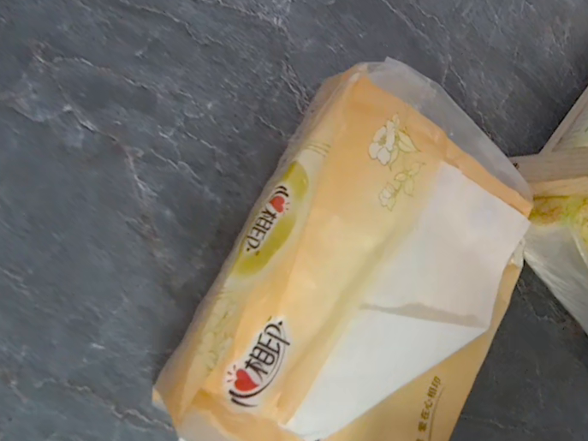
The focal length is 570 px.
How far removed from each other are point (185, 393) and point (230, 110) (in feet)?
0.310

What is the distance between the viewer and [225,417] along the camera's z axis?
0.201 m

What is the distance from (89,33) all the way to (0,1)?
0.025 m

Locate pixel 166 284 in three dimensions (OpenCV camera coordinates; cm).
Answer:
(-4.0, 2.0, 22.2)

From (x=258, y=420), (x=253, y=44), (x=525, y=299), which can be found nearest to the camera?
(x=258, y=420)

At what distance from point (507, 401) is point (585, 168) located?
12.2cm

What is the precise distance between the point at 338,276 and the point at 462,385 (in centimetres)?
6.7

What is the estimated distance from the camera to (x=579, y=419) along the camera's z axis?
0.287 metres

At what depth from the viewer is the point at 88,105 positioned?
214 millimetres

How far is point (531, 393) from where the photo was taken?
0.276m

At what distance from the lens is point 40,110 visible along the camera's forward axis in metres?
0.209

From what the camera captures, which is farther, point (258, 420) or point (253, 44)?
point (253, 44)

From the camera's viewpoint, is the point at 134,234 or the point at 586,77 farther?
the point at 586,77

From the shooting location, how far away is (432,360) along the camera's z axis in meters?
0.216

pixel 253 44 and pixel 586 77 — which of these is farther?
pixel 586 77

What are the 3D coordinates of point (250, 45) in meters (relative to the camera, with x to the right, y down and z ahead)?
(-0.014, -0.064, 0.231)

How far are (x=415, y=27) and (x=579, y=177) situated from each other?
0.101 meters

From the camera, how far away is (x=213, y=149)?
0.742 ft

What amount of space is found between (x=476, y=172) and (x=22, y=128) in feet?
0.506

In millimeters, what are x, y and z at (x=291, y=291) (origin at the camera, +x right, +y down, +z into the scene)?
(2, 22, 202)

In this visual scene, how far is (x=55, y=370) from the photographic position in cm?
21.1

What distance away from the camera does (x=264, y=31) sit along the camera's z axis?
0.763ft

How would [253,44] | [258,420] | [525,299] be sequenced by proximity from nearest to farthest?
[258,420]
[253,44]
[525,299]
